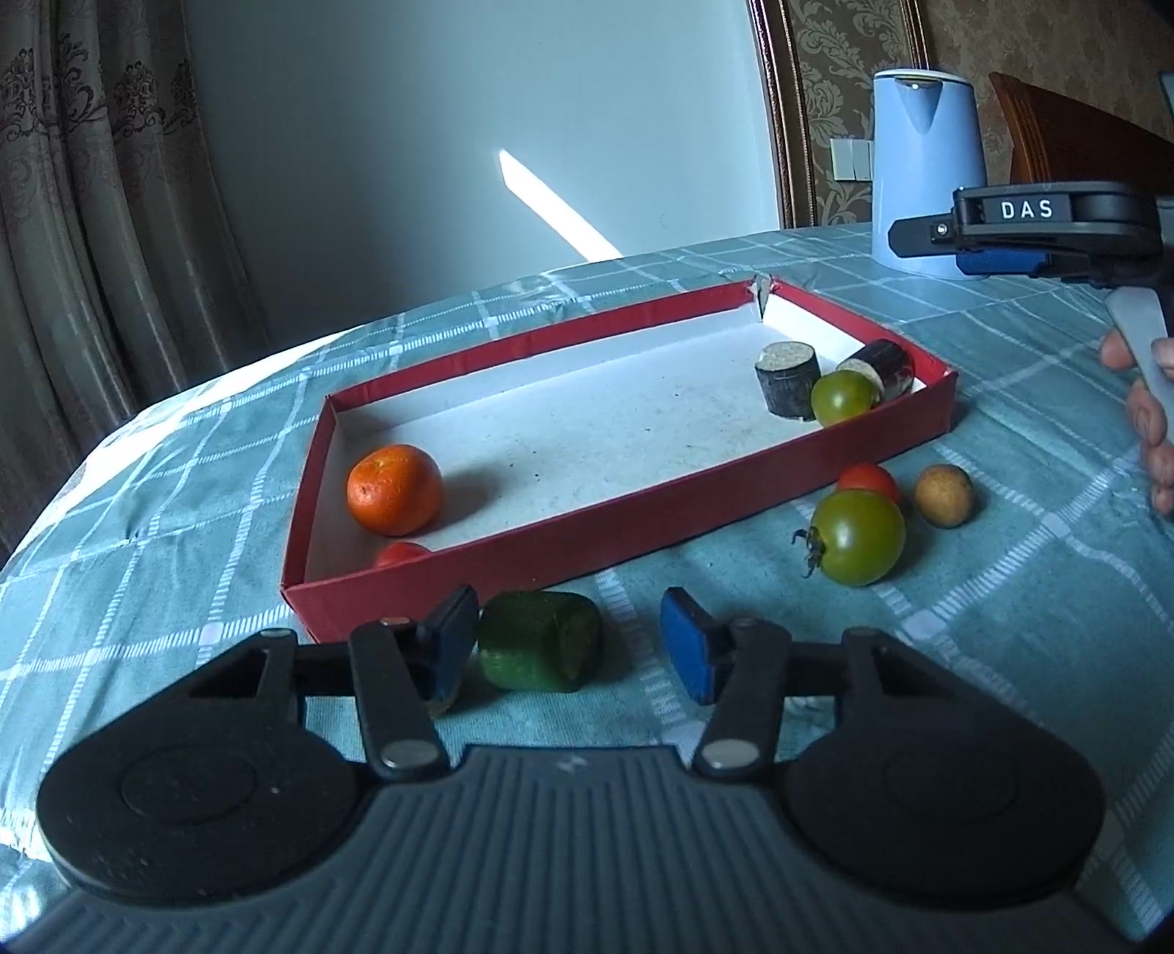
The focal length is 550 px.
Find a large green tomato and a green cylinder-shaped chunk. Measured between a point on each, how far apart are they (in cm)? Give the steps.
Large green tomato: at (858, 537), depth: about 16.1 cm
Green cylinder-shaped chunk: at (539, 649), depth: about 14.8 cm
Offset in the image plane: about 10.7 cm
Depth offset = 16.1 - 14.8 = 1.3 cm
Distance = sqrt(offset in the image plane^2 + depth offset^2) = sqrt(10.7^2 + 1.3^2) = 10.8 cm
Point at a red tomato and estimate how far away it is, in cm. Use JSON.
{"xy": [869, 481], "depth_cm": 18.5}
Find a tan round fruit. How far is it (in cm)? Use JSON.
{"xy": [943, 495], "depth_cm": 17.6}
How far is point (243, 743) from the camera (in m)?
0.06
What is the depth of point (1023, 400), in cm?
24.2
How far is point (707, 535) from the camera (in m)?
0.21
